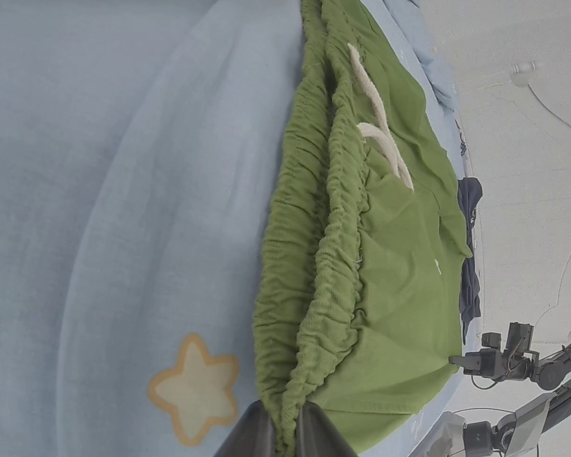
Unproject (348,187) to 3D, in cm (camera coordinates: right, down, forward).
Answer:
(2.7, -1.8, 10.4)

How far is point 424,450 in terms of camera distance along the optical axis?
0.820 ft

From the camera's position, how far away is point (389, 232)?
0.13m

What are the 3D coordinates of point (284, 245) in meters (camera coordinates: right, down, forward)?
(0.000, 0.007, 0.096)

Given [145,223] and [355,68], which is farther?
[355,68]

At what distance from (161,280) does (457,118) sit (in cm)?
148.6

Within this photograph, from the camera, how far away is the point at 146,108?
0.08 metres

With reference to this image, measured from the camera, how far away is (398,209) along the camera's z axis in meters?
0.14

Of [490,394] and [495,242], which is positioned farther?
[495,242]

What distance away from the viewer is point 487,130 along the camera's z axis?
0.94 m

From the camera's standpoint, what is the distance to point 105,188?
0.209 ft

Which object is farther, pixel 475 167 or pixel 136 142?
pixel 475 167

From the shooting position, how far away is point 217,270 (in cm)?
8.6

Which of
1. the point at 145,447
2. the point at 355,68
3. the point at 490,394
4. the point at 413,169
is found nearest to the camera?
the point at 145,447

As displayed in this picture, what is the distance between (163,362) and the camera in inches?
2.57

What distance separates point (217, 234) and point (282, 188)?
0.109 ft

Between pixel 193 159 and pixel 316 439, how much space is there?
10.2 centimetres

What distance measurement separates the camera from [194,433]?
0.212ft

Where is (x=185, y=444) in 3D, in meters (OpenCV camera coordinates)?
(-0.036, 0.075, 0.061)

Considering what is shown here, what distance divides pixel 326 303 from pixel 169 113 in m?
0.09

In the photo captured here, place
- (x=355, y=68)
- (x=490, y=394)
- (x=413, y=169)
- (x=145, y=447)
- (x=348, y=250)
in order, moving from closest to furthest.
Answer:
(x=145, y=447)
(x=348, y=250)
(x=355, y=68)
(x=413, y=169)
(x=490, y=394)

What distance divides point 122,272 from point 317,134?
10.1 cm

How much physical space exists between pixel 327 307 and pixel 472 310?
67.5 cm
